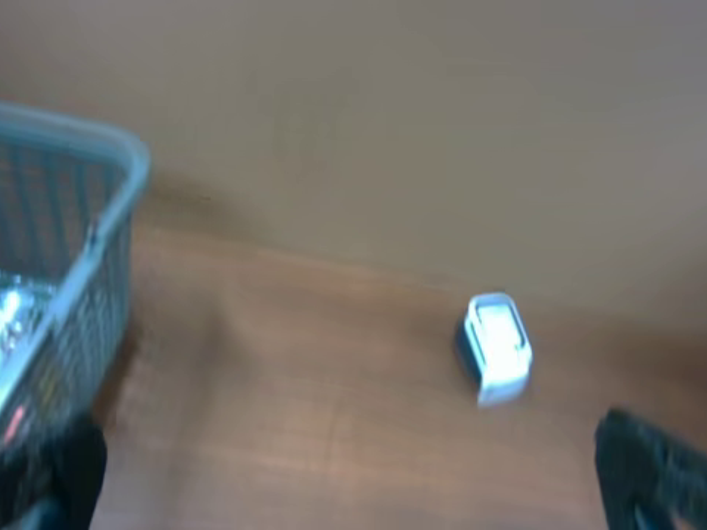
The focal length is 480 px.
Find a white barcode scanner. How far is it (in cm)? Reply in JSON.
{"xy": [494, 348], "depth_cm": 71.4}
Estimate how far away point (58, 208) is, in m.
0.564
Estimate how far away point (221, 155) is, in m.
0.714
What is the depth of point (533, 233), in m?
0.785
